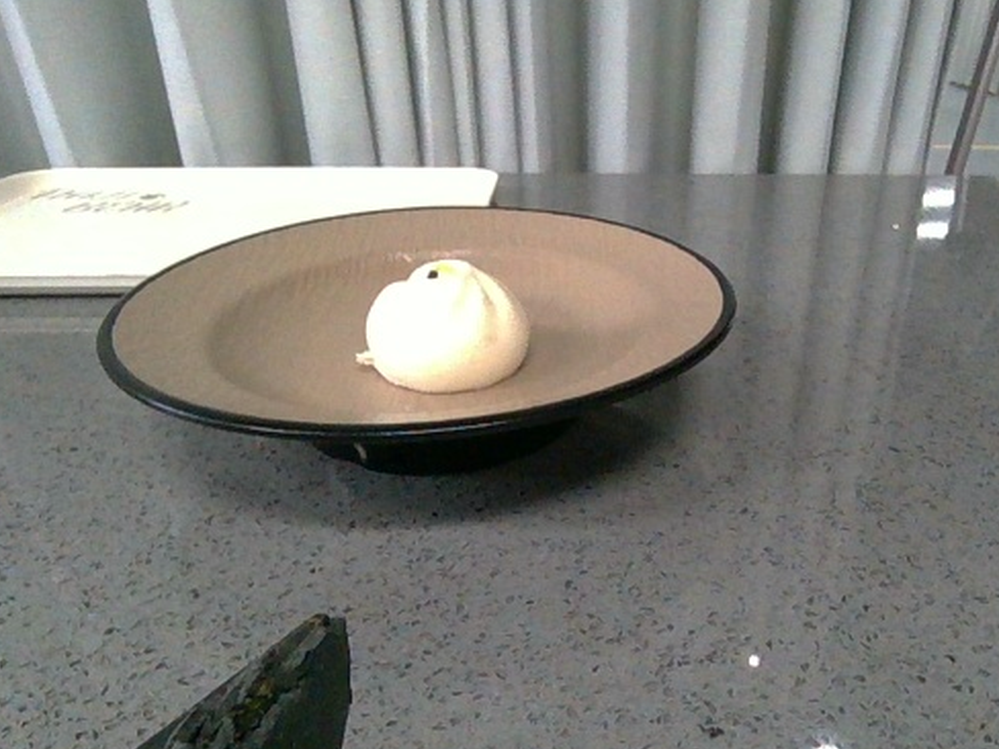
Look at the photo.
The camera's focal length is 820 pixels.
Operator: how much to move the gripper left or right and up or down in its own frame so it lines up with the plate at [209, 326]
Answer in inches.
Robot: Go 6.0 in to the left and 1.5 in down.
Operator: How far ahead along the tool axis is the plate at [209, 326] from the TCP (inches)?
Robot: Approximately 8.2 in.
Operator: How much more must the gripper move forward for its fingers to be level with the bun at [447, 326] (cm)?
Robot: Roughly 17.9 cm.
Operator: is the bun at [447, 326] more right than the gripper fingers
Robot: no
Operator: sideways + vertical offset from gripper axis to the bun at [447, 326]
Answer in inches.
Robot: To line the gripper up with the bun at [447, 326] in its own frame, it should move 2.3 in to the left and 1.1 in down.
